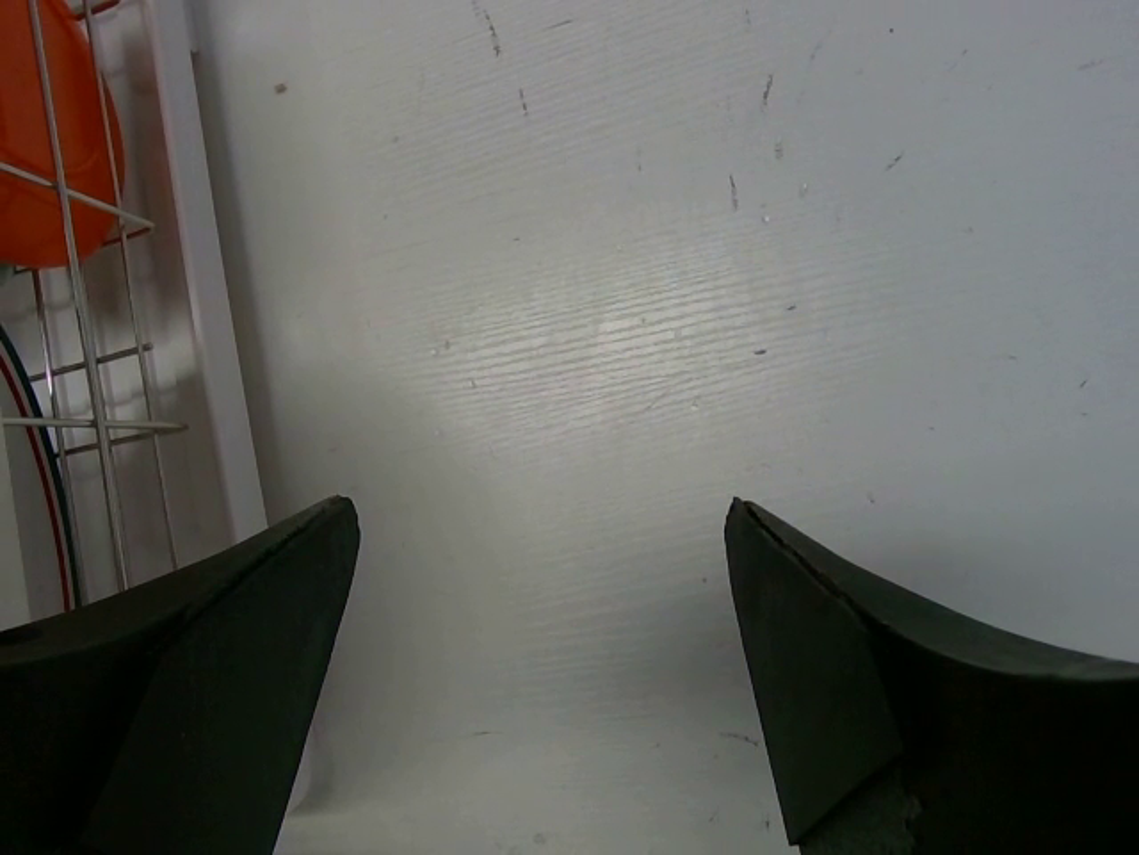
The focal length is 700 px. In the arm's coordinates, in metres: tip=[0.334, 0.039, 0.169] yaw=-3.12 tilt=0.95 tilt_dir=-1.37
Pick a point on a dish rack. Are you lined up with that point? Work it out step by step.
Dish rack: pixel (120, 333)
Where the gripper would land if it went straight down: (643, 492)
Error right in the picture ~ -0.261 m
Error up in the picture ~ 0.076 m
Picture right, in the arm's axes = (cos(yaw), sin(yaw)) = (cos(-3.12), sin(-3.12)) = (-1.000, -0.022)
Picture up, in the arm's axes = (-sin(yaw), cos(yaw)) = (0.022, -1.000)
Move = error right * picture right + error up * picture up = -0.261 * (-1.000, -0.022) + 0.076 * (0.022, -1.000) = (0.263, -0.070) m
Goal = tip + move = (0.334, 0.039) + (0.263, -0.070) = (0.597, -0.031) m
Distance to move = sqrt(0.263**2 + (-0.070)**2) = 0.272 m
Lined up (within 0.02 m)? 0.272 >= 0.02, so no
